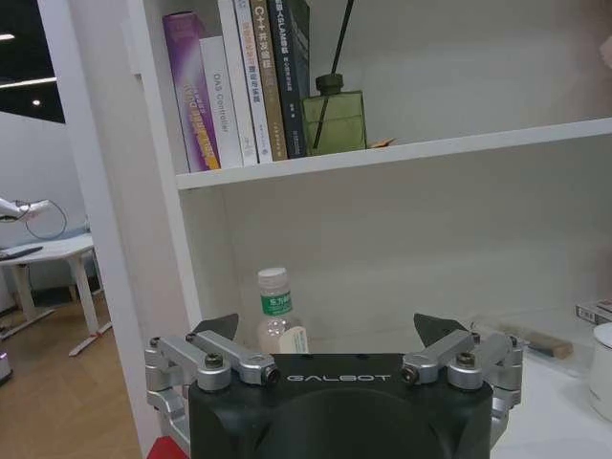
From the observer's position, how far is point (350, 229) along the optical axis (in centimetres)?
70.7

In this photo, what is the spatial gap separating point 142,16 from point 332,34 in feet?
1.108

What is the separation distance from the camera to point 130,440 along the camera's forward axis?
66.12 inches

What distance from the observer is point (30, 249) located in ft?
9.936

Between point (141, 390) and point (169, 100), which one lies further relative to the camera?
point (141, 390)

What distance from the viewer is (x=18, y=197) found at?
3646mm

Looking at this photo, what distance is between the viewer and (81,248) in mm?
2821

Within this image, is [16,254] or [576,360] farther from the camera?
[16,254]

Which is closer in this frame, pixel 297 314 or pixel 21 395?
pixel 297 314

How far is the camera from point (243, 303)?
0.731 meters

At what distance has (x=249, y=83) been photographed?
48.3 centimetres

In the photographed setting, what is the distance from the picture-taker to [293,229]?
2.318 feet

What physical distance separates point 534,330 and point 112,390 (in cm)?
219.5

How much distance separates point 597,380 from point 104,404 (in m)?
2.218

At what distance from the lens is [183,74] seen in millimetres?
487

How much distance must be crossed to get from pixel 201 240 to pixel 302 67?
29.5 centimetres

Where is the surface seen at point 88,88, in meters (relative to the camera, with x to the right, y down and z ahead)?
(-0.388, -0.262, 0.665)

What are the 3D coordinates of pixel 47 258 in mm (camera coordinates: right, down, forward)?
(-1866, 166, 2693)

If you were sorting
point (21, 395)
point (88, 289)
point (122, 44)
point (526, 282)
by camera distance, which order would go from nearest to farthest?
point (122, 44) < point (526, 282) < point (21, 395) < point (88, 289)

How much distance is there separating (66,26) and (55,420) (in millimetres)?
2001

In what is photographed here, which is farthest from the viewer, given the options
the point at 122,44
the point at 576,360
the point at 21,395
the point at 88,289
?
the point at 88,289

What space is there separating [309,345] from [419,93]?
508 millimetres

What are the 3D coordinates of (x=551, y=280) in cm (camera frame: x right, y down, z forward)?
(47.5, 8.7, 72.4)
